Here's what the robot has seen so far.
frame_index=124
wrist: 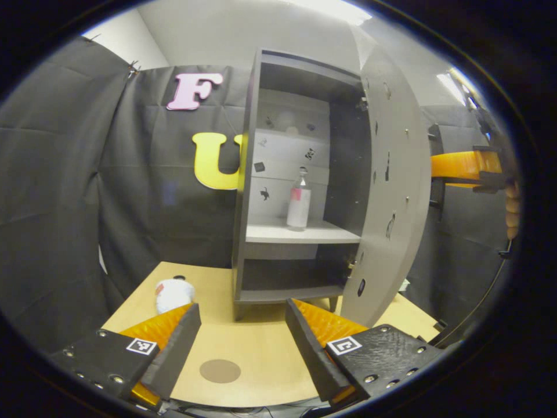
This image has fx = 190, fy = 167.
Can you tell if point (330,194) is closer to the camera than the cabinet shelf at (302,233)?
No.
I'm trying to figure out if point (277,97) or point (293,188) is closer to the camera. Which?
Point (293,188).
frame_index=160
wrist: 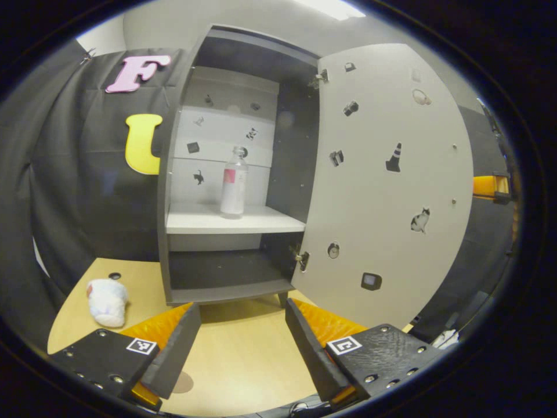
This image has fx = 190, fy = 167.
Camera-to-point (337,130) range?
12.3 cm.
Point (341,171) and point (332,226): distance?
4.4 cm.
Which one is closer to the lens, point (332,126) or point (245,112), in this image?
Point (332,126).
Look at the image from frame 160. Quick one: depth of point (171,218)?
11.7 cm.
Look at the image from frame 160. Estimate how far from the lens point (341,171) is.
12.5 cm.
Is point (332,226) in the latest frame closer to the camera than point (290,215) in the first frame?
Yes.
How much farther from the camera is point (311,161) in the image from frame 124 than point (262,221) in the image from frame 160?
6.8 cm.
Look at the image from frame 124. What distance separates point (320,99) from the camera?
20.4 cm.
